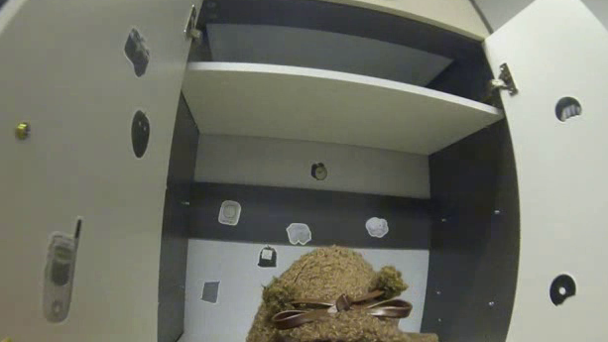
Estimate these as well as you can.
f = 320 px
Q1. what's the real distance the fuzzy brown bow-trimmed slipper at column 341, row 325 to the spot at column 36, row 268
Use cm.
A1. Somewhere around 13.5 cm.

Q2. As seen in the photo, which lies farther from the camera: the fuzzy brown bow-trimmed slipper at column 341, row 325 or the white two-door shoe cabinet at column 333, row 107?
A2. The white two-door shoe cabinet is more distant.

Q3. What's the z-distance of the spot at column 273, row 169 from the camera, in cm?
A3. The depth is 57.1 cm.

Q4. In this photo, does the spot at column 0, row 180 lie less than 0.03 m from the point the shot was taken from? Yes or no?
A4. no

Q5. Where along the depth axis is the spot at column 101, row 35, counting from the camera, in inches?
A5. I'd estimate 5.3 in.

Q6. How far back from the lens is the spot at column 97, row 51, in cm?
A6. Looks like 13.4 cm.

